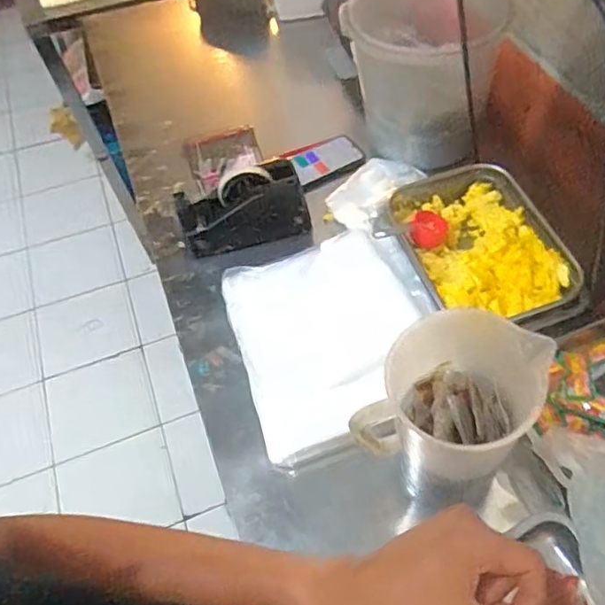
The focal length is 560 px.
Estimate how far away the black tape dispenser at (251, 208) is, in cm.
87.8
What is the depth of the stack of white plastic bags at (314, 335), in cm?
78.7
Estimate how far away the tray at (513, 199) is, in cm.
84.3
